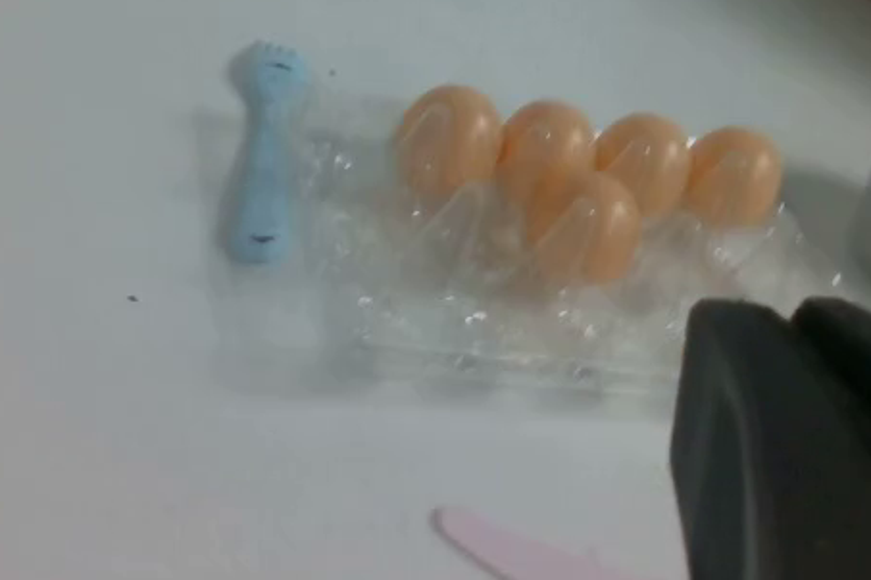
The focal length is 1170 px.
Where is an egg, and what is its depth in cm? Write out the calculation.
Pixel: (643, 148)
Endpoints: (615, 123), (683, 194)
Apparent size = sqrt((683 - 615)^2 + (194 - 123)^2) = 98 px
Actual size: about 4.4 cm
Depth = focal length * actual size / apparent size = 1170 * 4.4 / 98 = 52.5 cm
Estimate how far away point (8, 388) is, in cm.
37.4
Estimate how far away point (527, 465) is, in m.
0.414
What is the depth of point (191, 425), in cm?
38.3
